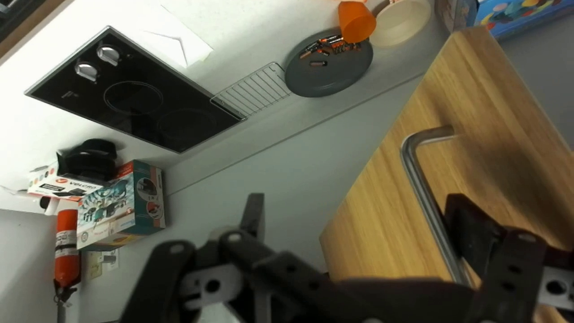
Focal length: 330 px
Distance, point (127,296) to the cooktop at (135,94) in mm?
approx 824 mm
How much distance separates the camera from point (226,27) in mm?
Close to 750 mm.
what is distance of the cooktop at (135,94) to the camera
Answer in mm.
The depth is 868 mm.
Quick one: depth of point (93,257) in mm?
The camera is 1377 mm from point (93,257).
